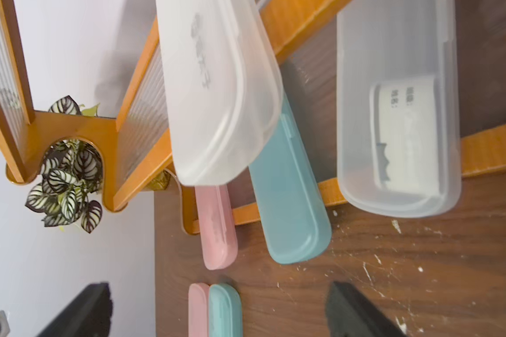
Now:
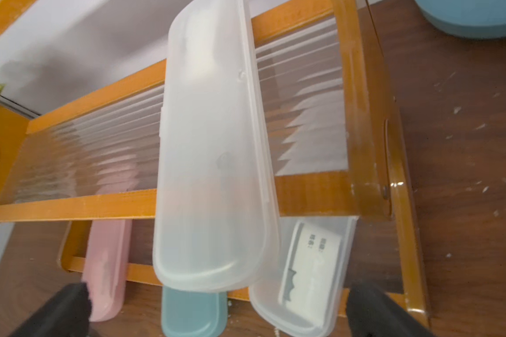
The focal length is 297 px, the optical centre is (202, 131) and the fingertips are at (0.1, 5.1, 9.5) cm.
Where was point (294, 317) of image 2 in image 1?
[401, 196]
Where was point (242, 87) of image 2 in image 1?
out of view
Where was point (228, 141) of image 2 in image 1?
[197, 2]
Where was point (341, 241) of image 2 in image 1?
[435, 80]
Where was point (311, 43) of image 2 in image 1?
out of view
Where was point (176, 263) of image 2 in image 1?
[186, 155]
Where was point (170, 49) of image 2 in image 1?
out of view
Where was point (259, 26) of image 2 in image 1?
out of view
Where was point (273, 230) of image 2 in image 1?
[254, 63]
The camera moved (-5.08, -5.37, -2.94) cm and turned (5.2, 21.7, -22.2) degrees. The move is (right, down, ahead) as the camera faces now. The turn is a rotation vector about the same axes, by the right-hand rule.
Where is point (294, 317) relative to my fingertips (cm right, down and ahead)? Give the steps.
In image 1: (401, 196)
Lens distortion: small, but non-square pixels can throw off triangulation
Estimated depth ≈ 23.4 cm
Right of the camera ≈ 7.2 cm
Down from the camera ≈ 13.7 cm
Offset = (right, down, depth) − fingertips = (7.2, 13.7, 23.4) − (0.1, 5.1, 9.5) = (7.1, 8.6, 13.9) cm
Between the fingers? no
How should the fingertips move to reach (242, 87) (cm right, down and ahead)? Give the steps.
In image 1: out of view, so can't triangulate
Estimated depth ≈ 17.4 cm
Right of the camera ≈ 2.3 cm
Down from the camera ≈ -2.4 cm
Offset = (right, down, depth) − fingertips = (2.3, -2.4, 17.4) − (0.1, 5.1, 9.5) = (2.2, -7.5, 7.9) cm
Between the fingers? no
